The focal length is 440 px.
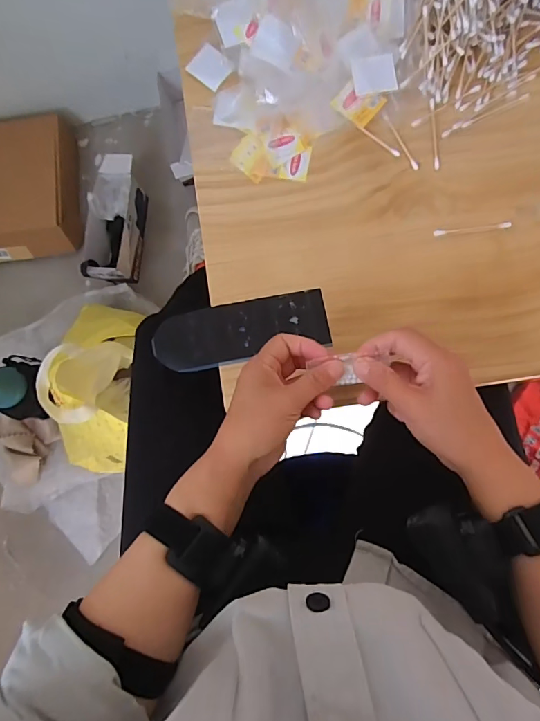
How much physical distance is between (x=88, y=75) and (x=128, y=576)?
60.18 inches

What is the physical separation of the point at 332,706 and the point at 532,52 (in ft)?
1.881

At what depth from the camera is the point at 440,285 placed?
0.421 meters

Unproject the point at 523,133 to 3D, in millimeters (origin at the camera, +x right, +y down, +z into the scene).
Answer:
(253, -227, 445)

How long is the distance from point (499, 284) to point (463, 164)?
131mm

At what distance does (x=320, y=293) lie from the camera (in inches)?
17.18

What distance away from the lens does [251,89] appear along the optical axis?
45.4 cm

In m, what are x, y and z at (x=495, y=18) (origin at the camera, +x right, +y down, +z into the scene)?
(0.226, -0.343, 0.448)

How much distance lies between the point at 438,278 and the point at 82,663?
1.336 feet

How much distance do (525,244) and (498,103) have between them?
14.9 cm

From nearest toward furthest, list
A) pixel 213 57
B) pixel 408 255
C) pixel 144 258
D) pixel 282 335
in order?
pixel 282 335
pixel 408 255
pixel 213 57
pixel 144 258

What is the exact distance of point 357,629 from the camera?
20.4 centimetres

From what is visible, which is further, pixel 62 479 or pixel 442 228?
pixel 62 479

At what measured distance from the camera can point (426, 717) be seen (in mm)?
170

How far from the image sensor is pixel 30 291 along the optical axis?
41.90 inches

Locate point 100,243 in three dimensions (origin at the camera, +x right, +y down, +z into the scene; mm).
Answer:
(-391, -270, 1003)

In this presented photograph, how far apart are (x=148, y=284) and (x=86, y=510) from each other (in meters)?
0.520

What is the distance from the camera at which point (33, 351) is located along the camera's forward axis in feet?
3.216

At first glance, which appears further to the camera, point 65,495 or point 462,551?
point 65,495

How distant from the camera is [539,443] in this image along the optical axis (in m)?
0.895

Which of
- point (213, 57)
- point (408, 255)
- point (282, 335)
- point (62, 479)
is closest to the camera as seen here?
point (282, 335)

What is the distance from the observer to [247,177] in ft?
1.516

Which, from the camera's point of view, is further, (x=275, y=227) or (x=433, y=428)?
(x=275, y=227)
